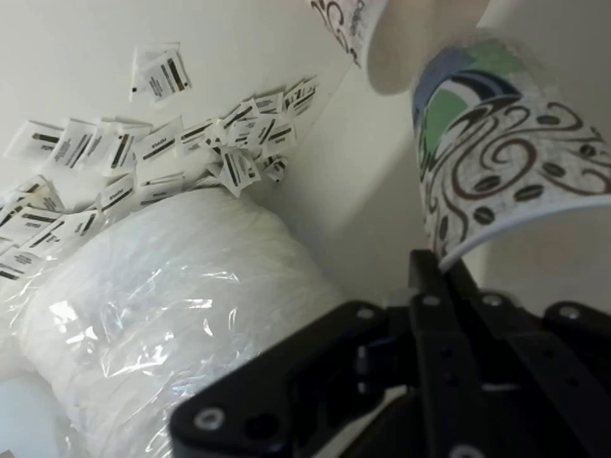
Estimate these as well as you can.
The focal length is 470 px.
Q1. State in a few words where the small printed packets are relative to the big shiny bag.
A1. Next to it, mostly above it in view

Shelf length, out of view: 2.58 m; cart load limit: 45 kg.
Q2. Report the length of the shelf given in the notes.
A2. The shelf's length is given as 2.58 m.

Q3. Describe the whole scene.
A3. A black gripper reaches in from the bottom right, with its tips at the rim of a patterned paper cup. Another patterned cup is partly visible at the top edge. To the left, many small white packets with black print lie on a pale surface beside a shiny, clear plastic bag holding something white.

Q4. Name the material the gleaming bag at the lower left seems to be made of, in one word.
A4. Plastic

Q5. Say the depth of the patterned paper cup at (510, 147). (Unit: inches) Digits only.
A5. 5.8

